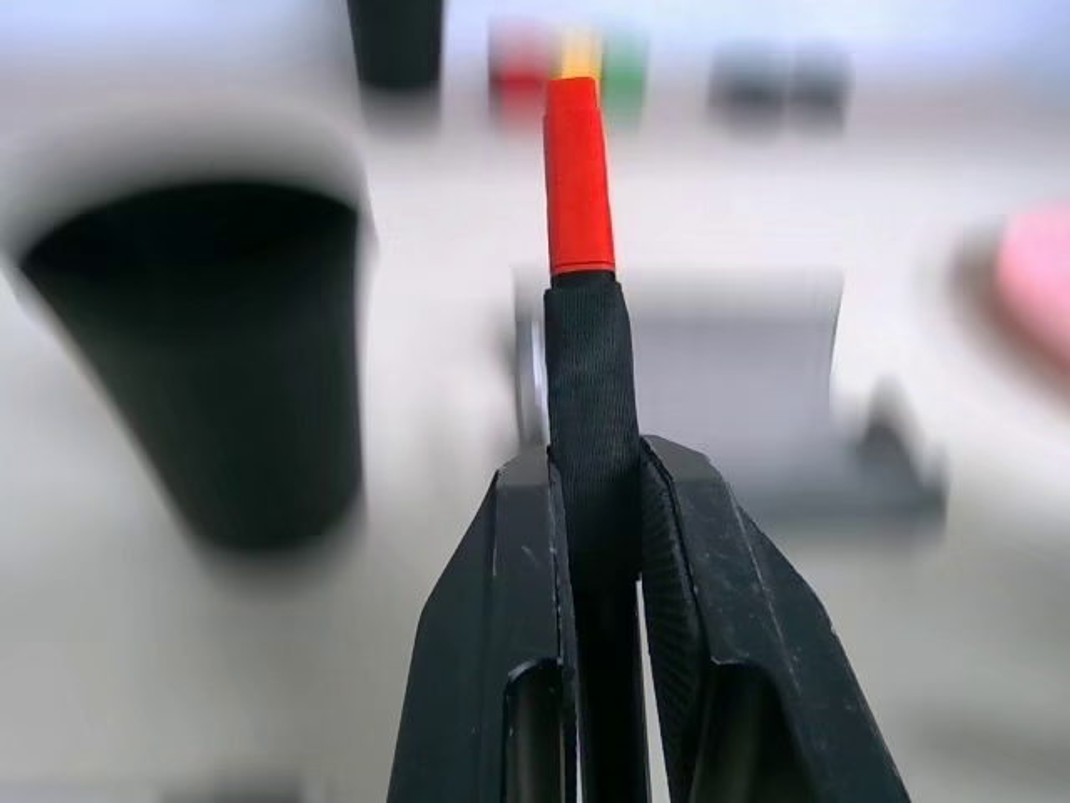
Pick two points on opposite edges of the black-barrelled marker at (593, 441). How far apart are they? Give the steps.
Real span ≈ 1.3 cm
Endpoints: (550, 443), (638, 439)
Span in the image = √((638 − 550)² + (443 − 439)²) = 88 px
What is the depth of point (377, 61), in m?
0.473
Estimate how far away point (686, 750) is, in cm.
6.4
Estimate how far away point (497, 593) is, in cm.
6.5
